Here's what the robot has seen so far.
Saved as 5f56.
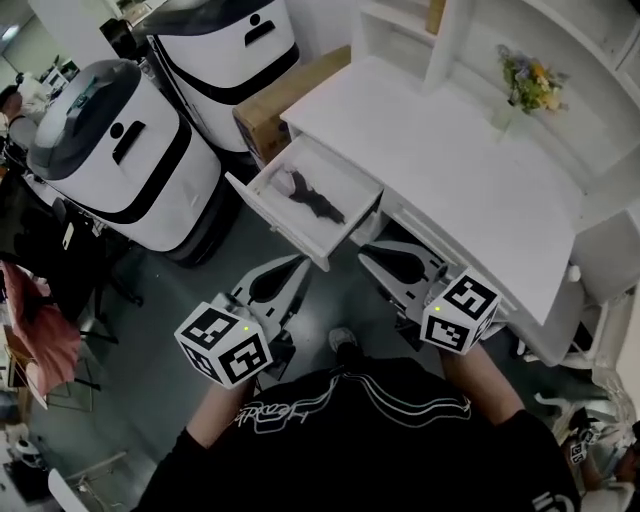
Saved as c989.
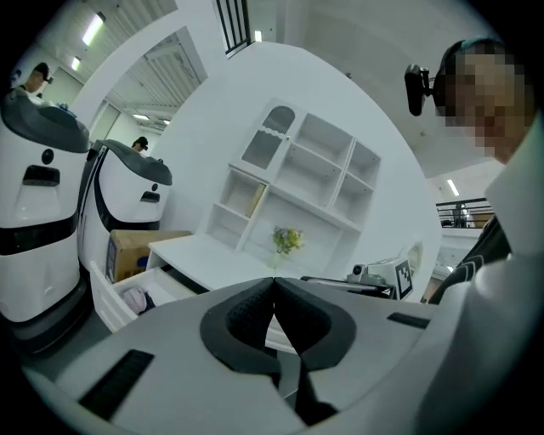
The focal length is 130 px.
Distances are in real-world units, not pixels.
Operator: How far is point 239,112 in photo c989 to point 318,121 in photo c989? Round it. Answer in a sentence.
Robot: The segment joining point 239,112 in photo c989 and point 318,121 in photo c989 has a length of 82cm.
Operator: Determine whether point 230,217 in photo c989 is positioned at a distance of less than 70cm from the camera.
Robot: No
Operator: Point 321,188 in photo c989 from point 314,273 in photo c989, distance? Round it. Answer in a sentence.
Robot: The straight-line distance between point 321,188 in photo c989 and point 314,273 in photo c989 is 77cm.
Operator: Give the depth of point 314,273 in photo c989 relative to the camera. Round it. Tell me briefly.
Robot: Point 314,273 in photo c989 is at a depth of 106cm.
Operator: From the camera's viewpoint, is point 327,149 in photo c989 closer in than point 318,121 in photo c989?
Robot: No
